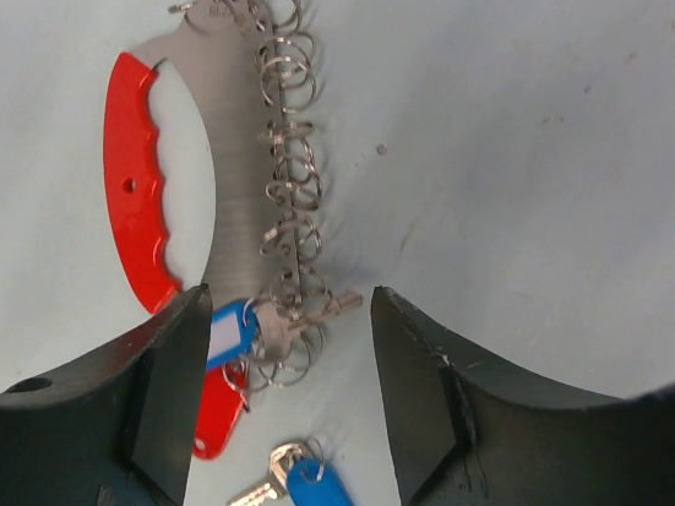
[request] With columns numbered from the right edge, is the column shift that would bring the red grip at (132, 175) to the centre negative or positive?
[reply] negative
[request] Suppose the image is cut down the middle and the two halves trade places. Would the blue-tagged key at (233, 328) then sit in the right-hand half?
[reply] yes
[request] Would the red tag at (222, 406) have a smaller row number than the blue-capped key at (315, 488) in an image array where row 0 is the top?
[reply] yes
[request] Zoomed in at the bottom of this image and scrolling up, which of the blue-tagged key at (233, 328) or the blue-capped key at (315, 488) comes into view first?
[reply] the blue-capped key
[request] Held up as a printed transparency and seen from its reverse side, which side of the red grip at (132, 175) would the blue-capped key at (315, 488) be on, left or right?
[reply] left
